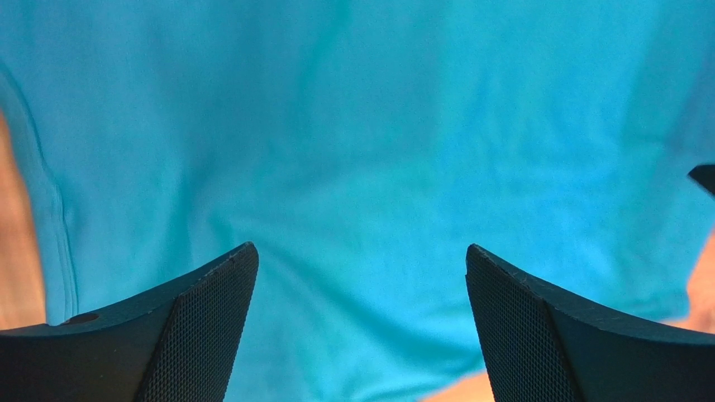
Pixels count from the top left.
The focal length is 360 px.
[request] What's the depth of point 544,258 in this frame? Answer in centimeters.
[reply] 31.5 cm
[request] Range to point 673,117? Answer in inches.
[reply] 12.1 in
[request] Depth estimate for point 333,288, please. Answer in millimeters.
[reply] 248 mm
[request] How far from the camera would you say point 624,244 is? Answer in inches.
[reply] 13.8 in
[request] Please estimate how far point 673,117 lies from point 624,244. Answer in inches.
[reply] 4.8 in
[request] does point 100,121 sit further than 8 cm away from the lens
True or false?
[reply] True
